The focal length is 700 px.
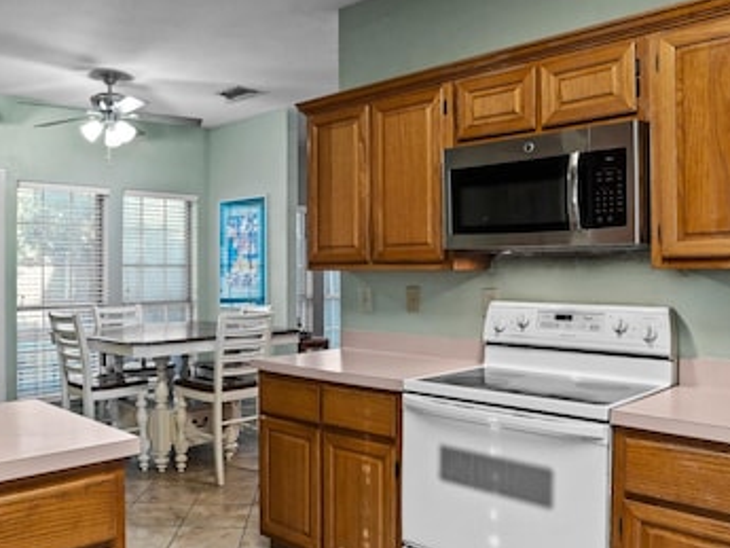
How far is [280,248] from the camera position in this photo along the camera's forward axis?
598cm

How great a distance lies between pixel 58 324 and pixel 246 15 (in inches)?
95.4

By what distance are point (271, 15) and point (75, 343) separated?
2.32 metres

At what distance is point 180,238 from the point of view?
646cm

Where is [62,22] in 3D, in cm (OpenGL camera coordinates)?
(-164, 137, -369)

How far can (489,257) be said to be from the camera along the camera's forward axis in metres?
2.98

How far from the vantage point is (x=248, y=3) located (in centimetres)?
356

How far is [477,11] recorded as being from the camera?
10.2 feet

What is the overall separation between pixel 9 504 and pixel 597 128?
2030mm

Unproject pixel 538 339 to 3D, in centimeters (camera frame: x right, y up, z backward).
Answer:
(64, -25, -271)

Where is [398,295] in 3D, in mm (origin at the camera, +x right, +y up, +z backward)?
(152, -101, -3380)

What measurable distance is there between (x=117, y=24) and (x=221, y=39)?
1.98ft

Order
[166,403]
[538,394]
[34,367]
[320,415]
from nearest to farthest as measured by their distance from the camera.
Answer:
[538,394] → [320,415] → [166,403] → [34,367]

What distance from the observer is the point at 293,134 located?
5.98m

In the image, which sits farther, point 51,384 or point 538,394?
point 51,384

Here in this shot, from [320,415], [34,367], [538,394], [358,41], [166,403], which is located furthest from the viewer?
[34,367]

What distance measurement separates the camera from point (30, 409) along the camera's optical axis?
69.1 inches

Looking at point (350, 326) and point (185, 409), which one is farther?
point (185, 409)

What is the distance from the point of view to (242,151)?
6323 mm

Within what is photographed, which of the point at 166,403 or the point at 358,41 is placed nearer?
the point at 358,41

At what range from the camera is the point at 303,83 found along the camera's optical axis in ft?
16.8

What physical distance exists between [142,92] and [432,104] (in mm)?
3123

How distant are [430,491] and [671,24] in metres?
1.68
